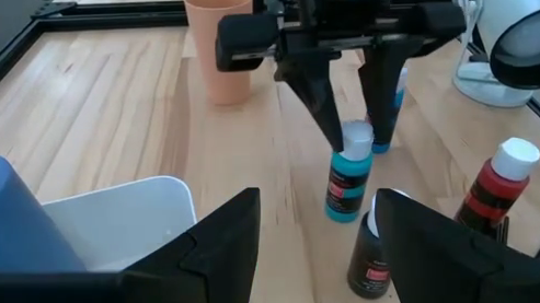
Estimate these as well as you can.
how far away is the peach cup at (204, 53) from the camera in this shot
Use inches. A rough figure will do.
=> around 16 inches
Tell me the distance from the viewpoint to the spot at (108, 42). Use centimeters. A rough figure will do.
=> around 60 centimeters
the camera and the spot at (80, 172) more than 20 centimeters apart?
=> yes
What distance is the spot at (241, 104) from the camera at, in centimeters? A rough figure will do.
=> around 47 centimeters
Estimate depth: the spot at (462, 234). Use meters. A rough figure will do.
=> around 0.07 meters
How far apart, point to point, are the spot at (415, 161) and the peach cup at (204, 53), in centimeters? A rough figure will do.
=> around 27 centimeters
